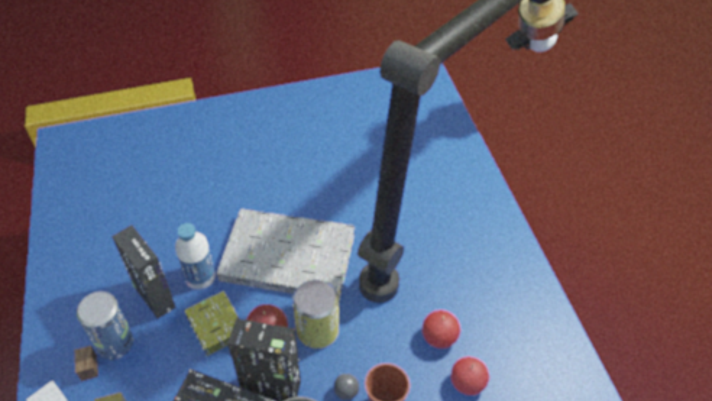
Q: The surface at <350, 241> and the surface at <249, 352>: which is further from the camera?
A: the surface at <350, 241>
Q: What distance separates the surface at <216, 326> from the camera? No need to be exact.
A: 4 feet
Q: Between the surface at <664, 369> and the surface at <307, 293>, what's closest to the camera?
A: the surface at <307, 293>
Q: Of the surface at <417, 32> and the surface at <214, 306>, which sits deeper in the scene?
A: the surface at <417, 32>
